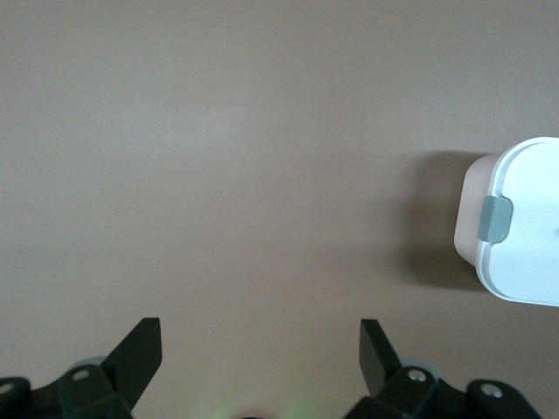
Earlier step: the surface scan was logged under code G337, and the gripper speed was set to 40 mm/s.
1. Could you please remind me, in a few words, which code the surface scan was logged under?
Code G337
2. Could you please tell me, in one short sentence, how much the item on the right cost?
I'm afraid I can't tell its price from a photo.
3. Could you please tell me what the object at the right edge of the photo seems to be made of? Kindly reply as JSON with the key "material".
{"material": "plastic"}
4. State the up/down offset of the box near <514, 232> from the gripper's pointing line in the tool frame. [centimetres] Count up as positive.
1.1
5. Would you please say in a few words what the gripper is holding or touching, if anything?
Nothing at all
